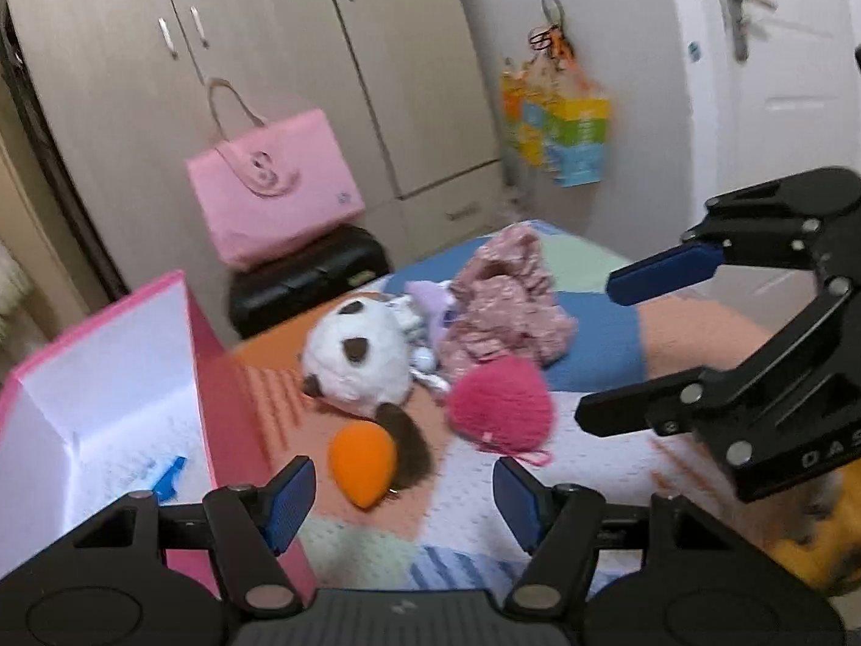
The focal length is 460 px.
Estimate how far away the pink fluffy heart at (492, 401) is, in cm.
27.4
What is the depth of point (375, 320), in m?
0.301
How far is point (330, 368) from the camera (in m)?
0.289
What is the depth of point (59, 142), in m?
0.681
